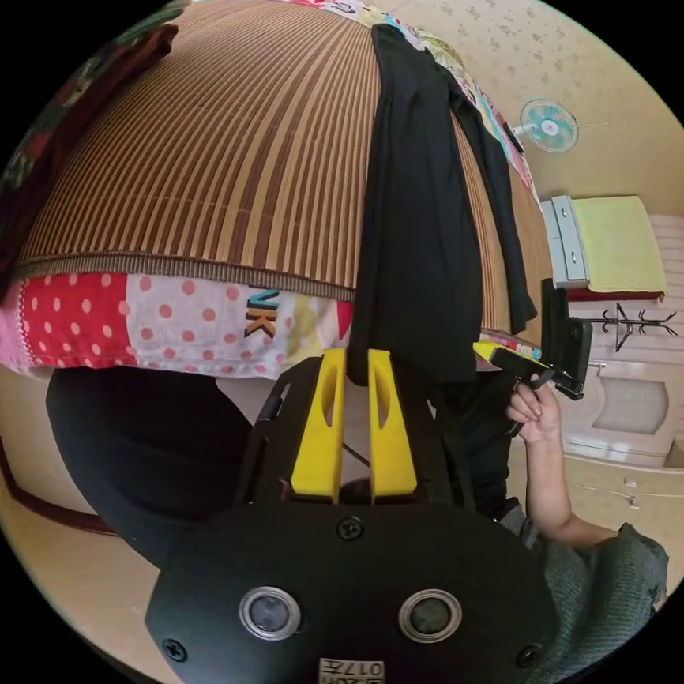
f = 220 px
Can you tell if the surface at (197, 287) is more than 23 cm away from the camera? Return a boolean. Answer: false
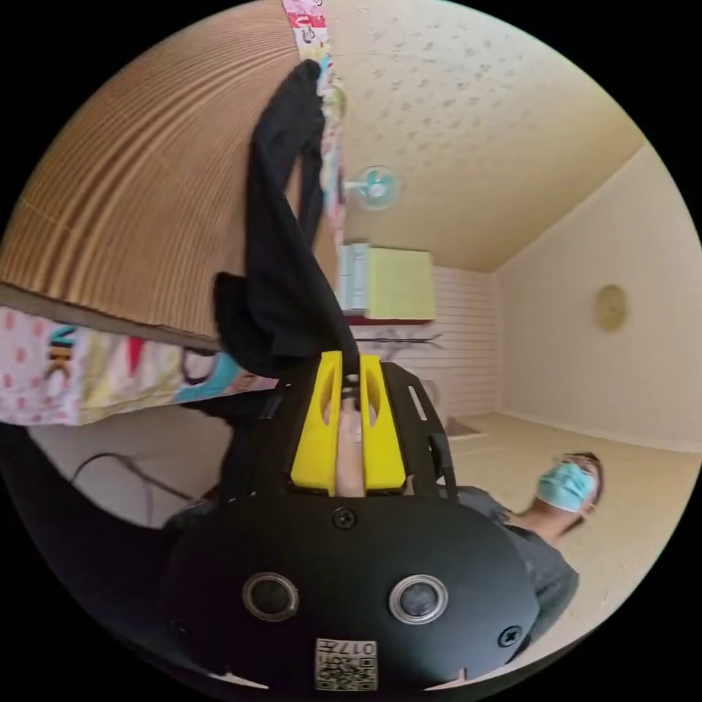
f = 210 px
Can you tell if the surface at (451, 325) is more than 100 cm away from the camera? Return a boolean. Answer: true
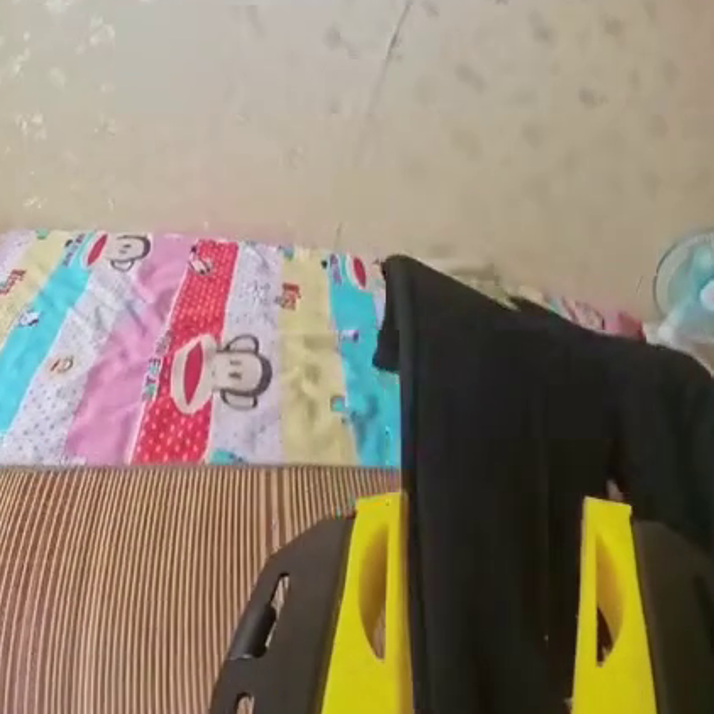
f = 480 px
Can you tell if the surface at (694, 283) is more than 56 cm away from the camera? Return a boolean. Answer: true
